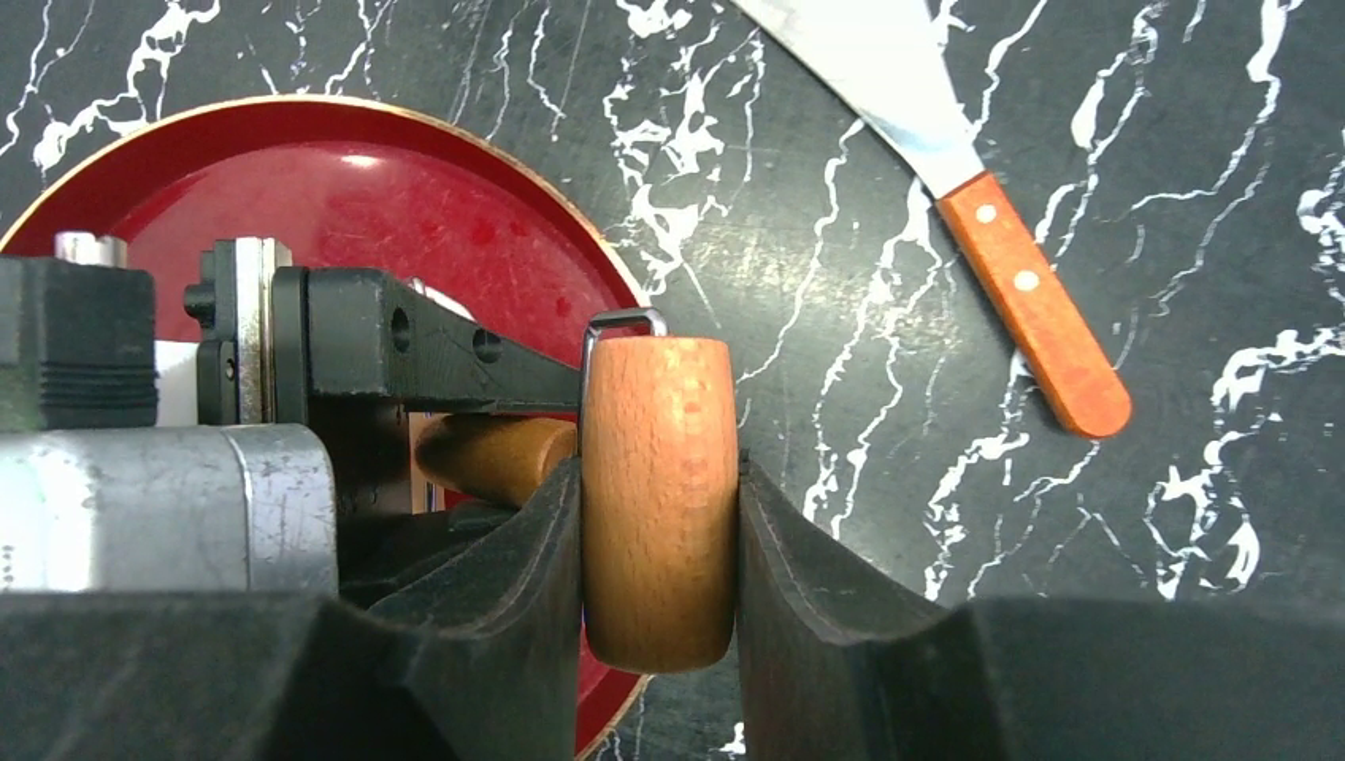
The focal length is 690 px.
If a function returns true when its first argument is farther from the camera, does `check(the wooden roller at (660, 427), the metal scraper)` return true?
Answer:
No
A speaker who always confuses left and right asks for 'the right one' of the wooden roller and the metal scraper in this picture. Which do they actually want, the metal scraper or the wooden roller?
Answer:
The wooden roller
Rotating the picture 90 degrees counterclockwise, which would sit farther left, the orange handle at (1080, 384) or the metal scraper?
Answer:
The metal scraper
In a left-right mirrored copy of the photo, which side of the orange handle is the metal scraper on, left or right?
Answer:
Right
If the left and right halves of the photo were swapped, would the orange handle end up in the right half?
Answer:
No
